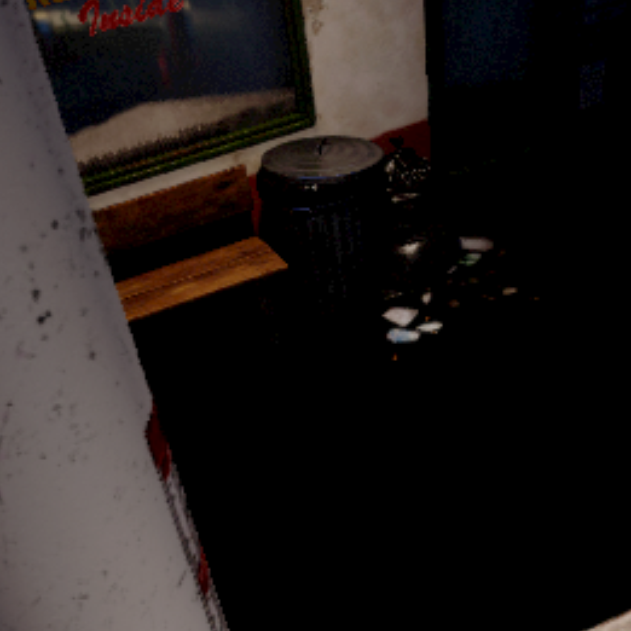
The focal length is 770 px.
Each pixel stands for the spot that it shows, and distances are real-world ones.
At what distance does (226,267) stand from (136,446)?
148 inches

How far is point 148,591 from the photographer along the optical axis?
70 cm

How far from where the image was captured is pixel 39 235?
20.6 inches

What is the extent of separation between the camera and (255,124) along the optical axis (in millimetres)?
4572

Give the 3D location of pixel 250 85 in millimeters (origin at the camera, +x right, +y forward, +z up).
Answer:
(-398, 4460, 1291)

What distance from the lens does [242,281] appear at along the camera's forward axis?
4.22 metres

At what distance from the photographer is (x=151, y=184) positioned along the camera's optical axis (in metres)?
4.41

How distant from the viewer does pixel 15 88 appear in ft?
1.63

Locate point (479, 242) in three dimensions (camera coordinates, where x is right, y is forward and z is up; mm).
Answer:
(1020, 5160, 452)

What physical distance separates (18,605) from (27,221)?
1.10ft

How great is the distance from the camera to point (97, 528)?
629 millimetres

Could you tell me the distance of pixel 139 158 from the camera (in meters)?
4.37

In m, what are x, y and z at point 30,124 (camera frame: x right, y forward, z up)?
(-0.19, 0.51, 0.13)

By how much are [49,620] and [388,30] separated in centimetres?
443

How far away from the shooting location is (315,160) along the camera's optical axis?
4.19m
